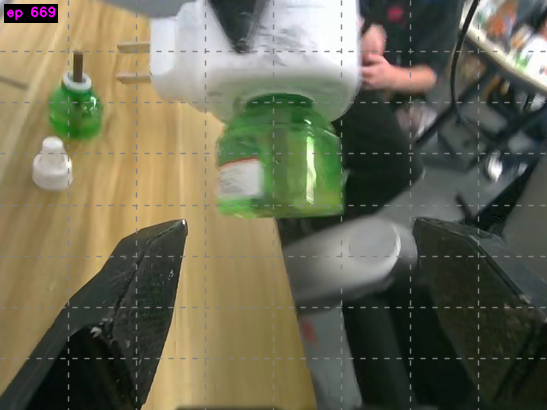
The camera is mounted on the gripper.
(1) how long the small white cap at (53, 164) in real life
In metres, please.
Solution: Roughly 0.043 m.
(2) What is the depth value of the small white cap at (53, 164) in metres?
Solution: Somewhere near 0.263 m.
